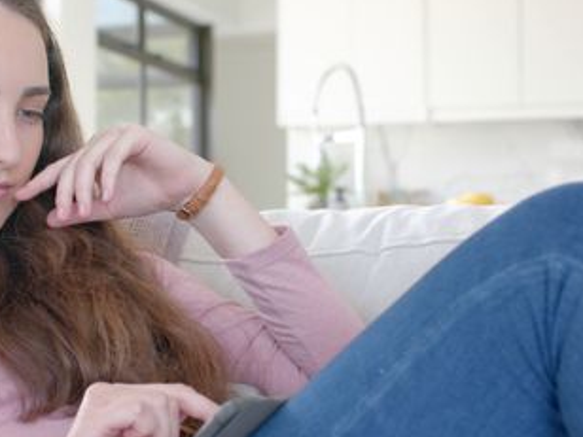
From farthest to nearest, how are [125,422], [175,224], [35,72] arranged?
[175,224]
[35,72]
[125,422]

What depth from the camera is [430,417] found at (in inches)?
37.5

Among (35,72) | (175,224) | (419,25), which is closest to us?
(35,72)

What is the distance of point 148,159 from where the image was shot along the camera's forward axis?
1467 millimetres

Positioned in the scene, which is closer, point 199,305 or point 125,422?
point 125,422

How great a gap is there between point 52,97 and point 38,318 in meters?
0.32

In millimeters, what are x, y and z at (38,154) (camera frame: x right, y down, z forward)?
(-279, -71, 1456)

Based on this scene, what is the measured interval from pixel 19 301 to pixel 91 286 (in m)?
0.09

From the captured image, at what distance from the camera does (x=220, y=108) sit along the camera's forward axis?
984 centimetres

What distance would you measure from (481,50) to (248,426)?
589 cm

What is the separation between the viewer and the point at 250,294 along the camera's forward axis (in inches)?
58.1

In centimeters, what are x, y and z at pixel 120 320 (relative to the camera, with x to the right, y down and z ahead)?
(-18, 11, 140)

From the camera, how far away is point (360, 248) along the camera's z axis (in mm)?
1674

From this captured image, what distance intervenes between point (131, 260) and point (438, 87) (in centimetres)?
534

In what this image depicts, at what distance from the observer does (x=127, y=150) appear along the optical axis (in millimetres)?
1408

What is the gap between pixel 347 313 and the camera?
4.91 ft

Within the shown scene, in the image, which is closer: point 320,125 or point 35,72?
point 35,72

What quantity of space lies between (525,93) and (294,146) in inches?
47.9

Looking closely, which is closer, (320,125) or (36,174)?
(36,174)

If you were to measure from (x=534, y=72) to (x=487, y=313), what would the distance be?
5859 millimetres

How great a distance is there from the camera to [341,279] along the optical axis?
166 cm

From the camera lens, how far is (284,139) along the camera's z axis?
32.1 ft

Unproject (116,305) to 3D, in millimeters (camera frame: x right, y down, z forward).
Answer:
(-188, 93, 1416)
